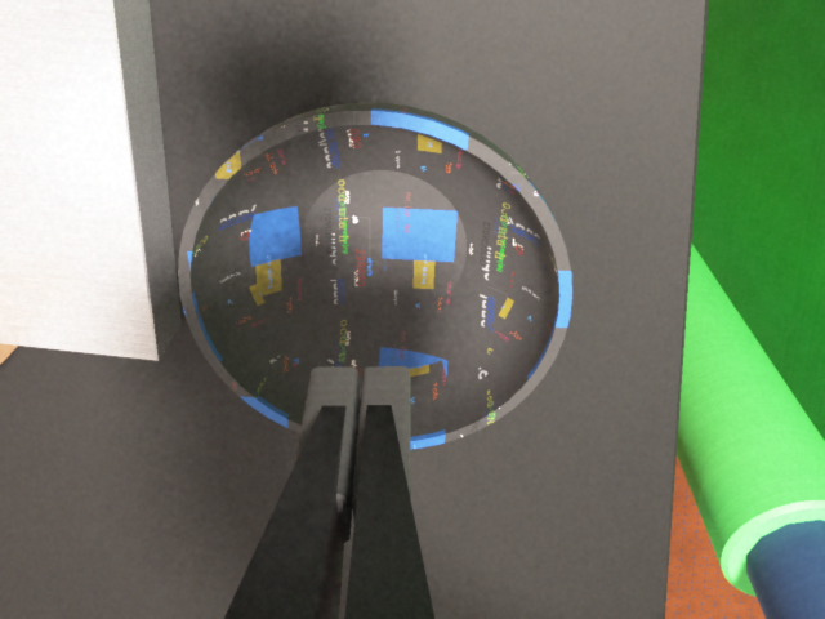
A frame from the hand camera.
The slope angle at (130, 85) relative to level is 90 deg.
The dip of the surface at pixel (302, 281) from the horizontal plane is 31 deg.
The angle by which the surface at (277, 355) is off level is 59 deg.
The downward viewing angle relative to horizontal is 58 deg.
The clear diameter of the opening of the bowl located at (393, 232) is 150 millimeters.
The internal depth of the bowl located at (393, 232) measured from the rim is 52 millimeters.
